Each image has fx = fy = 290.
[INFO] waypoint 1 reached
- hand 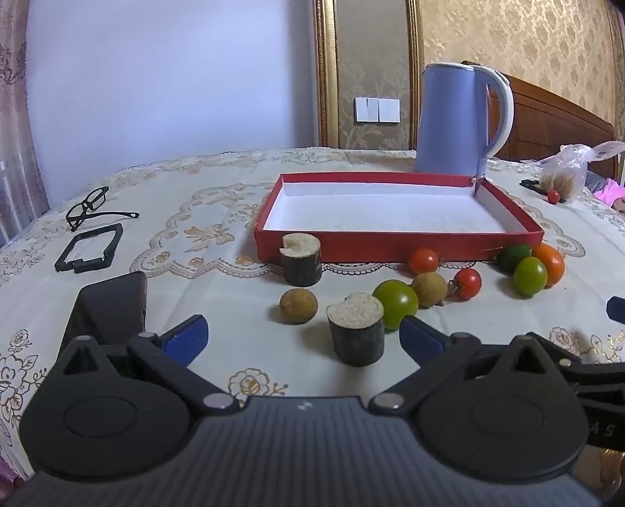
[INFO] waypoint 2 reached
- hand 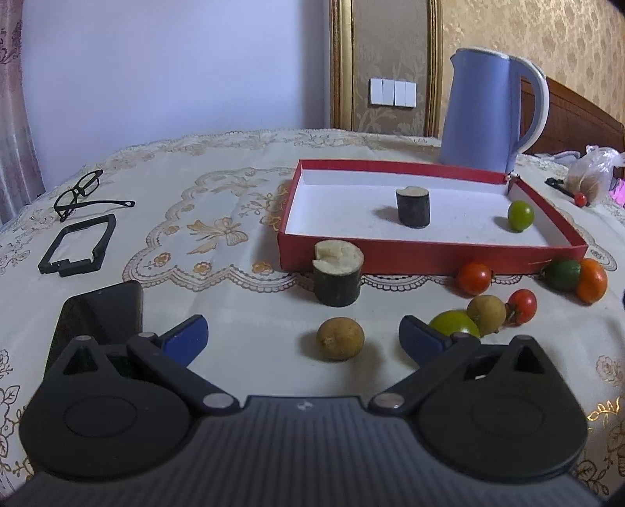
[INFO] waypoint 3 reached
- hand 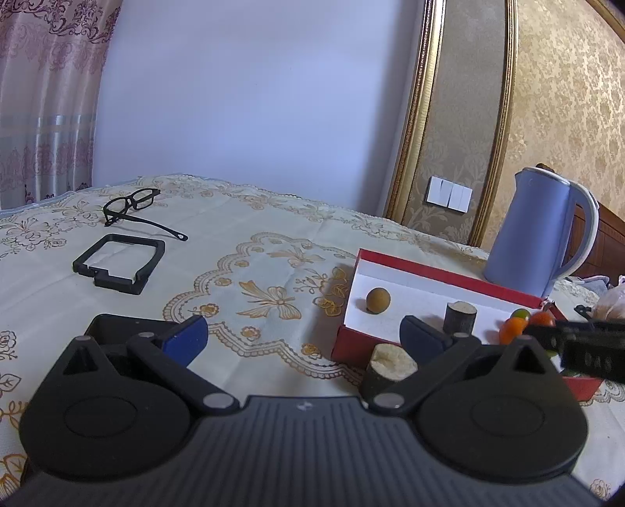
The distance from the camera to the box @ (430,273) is 35.6 centimetres.
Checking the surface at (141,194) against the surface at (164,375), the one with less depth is the surface at (164,375).
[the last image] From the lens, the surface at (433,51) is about 72.4 centimetres away.
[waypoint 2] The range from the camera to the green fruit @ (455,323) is 13.9 centimetres.
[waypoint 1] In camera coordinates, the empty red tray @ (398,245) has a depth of 25.3 centimetres.
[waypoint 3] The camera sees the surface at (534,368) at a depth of 6.4 centimetres.
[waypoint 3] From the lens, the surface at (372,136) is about 93.5 centimetres away.
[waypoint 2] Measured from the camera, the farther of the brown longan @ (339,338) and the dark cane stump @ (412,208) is the dark cane stump.
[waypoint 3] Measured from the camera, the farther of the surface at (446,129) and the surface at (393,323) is the surface at (446,129).
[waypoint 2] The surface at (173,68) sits 77.0 centimetres from the camera.
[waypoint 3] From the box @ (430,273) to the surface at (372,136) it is 71.5 centimetres.
